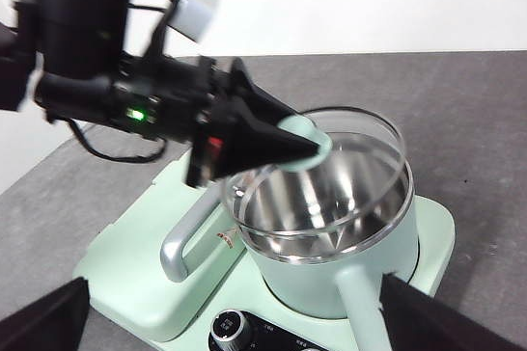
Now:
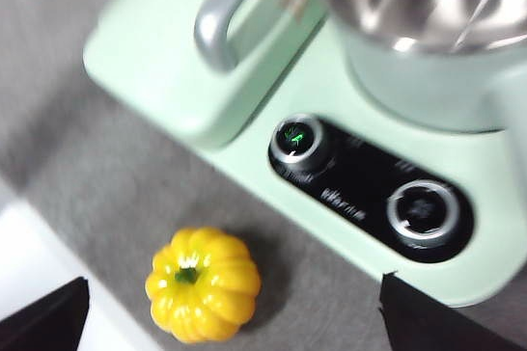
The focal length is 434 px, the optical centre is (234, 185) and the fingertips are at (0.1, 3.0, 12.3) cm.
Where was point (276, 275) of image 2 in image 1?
out of view
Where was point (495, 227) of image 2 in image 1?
out of view
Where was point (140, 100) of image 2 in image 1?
[115, 302]
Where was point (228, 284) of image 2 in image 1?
out of view
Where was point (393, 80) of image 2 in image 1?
[286, 282]
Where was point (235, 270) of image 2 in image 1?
out of view
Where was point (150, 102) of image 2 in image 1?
[123, 303]
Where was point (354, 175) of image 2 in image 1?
[268, 350]
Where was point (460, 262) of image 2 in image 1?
out of view
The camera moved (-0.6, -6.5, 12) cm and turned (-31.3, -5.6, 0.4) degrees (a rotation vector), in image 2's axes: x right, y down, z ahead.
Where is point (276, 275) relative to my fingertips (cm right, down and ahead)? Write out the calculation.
Match in image 1: out of view, so can't triangulate
Estimated depth ≈ 32.9 cm
Right of the camera = (x − centre x) × depth / focal length = (276 − 234) × 32.9 / 434 = 3.2 cm
Down from the camera = (y − centre y) × depth / focal length = (275 − 185) × 32.9 / 434 = 6.8 cm
From the fingertips = (right, down, depth) − fingertips = (3.2, 6.8, 32.9) − (0.1, 3.0, 12.3) = (3.1, 3.8, 20.6) cm
Between the fingers? no
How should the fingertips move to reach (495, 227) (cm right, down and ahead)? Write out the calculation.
Match in image 1: out of view, so can't triangulate
Estimated depth ≈ 22.9 cm
Right of the camera = (x − centre x) × depth / focal length = (495 − 234) × 22.9 / 434 = 13.8 cm
Down from the camera = (y − centre y) × depth / focal length = (227 − 185) × 22.9 / 434 = 2.2 cm
From the fingertips = (right, down, depth) − fingertips = (13.8, 2.2, 22.9) − (0.1, 3.0, 12.3) = (13.7, -0.8, 10.6) cm
Between the fingers? no
